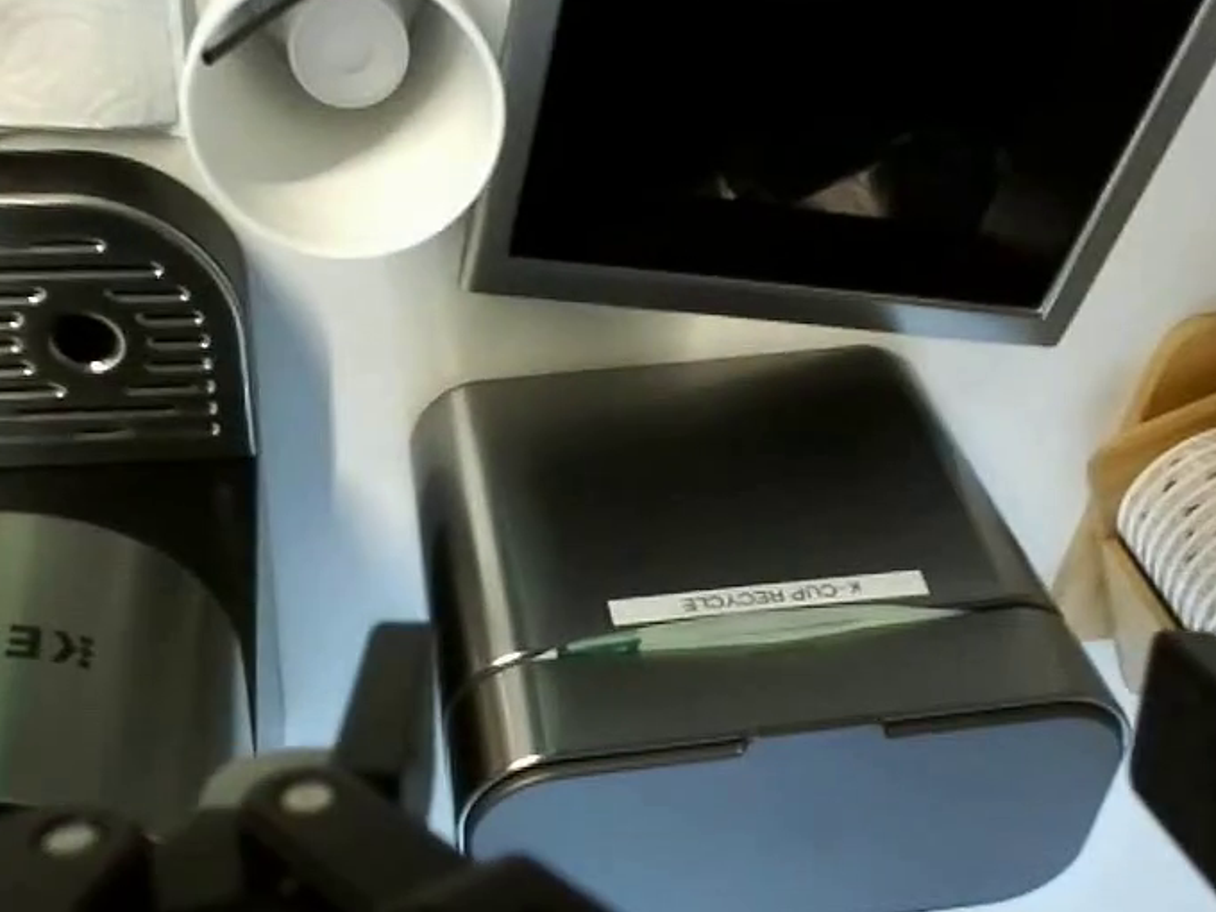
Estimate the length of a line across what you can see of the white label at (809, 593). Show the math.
True size ≈ 12.1 cm
Endpoints: (610, 613), (925, 582)
Size in pixels = √((925 − 610)² + (613 − 582)²) = 317 px
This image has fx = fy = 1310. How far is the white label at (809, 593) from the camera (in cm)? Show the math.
Distance from the camera = focal length × true size ÷ size in pixels = 1310 × 12.1 ÷ 317 = 50.0 cm
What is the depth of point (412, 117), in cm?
40.7
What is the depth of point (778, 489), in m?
0.533
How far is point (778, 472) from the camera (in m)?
0.541
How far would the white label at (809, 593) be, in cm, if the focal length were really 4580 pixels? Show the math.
Distance from the camera = focal length × true size ÷ size in pixels = 4580 × 12.1 ÷ 317 = 174.8 cm
